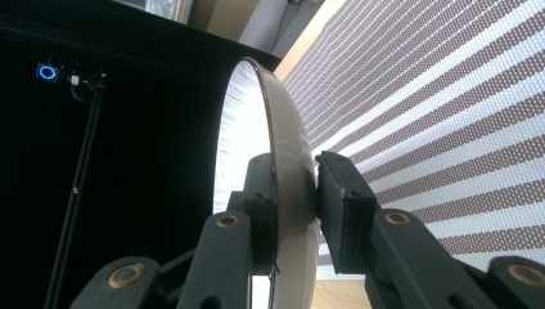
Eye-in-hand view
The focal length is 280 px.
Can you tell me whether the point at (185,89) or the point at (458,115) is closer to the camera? The point at (458,115).
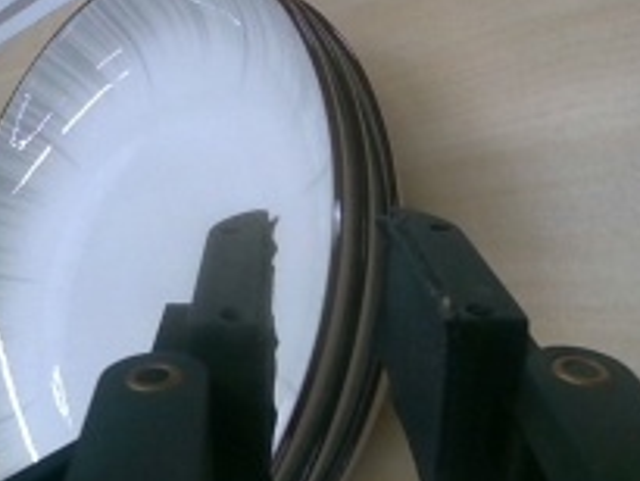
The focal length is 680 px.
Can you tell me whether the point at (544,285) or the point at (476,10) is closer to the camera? The point at (544,285).
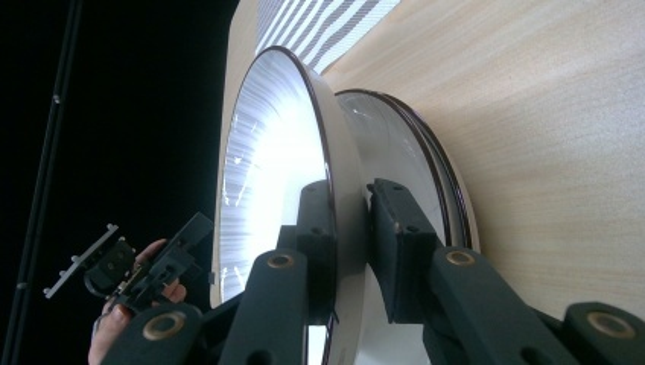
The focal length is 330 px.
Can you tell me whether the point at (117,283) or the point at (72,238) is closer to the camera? The point at (117,283).
